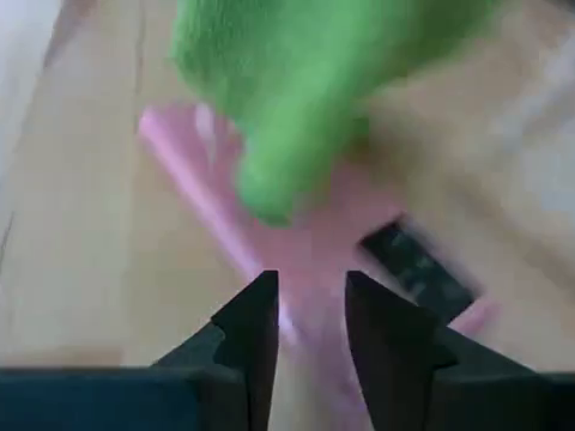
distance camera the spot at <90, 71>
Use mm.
From the viewpoint of this photo, the spot at <90, 71> is 190 mm away.
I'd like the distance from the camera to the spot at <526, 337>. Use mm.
The spot at <526, 337> sits 136 mm from the camera.
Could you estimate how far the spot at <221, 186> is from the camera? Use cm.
The range from the camera to the spot at <221, 186> is 15.4 cm.
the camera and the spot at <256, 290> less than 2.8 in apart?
No.
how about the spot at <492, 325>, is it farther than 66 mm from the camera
Yes.
